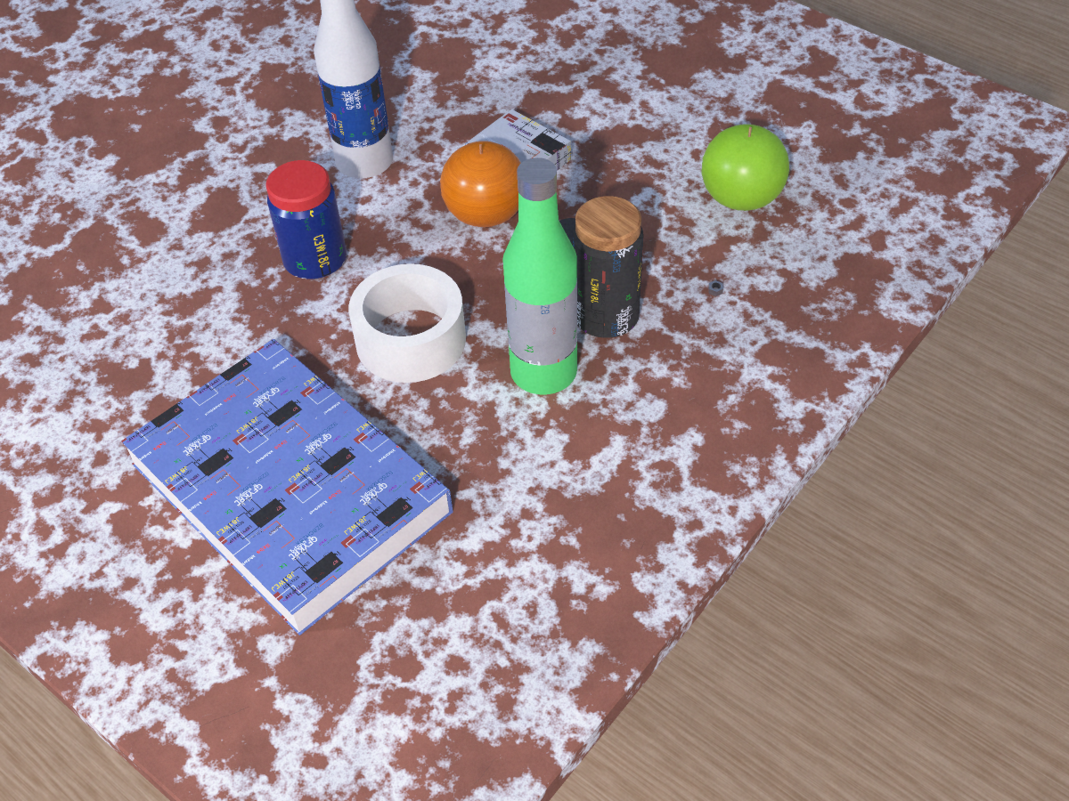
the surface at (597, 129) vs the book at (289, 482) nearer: book at (289, 482)
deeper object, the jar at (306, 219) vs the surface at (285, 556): jar at (306, 219)
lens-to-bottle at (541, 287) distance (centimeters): 101.4
